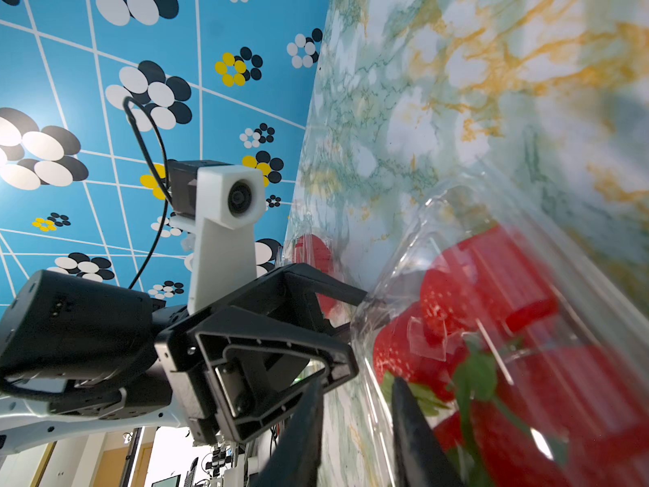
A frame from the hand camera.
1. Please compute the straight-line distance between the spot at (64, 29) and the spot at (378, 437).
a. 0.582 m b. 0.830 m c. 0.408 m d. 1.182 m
a
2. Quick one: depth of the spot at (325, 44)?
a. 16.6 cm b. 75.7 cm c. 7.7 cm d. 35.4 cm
d
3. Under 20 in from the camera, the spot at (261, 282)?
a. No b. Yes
b
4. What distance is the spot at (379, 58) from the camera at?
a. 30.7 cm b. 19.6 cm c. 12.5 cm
b
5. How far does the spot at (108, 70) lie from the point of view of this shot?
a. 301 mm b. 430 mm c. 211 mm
b
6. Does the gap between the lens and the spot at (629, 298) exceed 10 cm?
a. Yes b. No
b
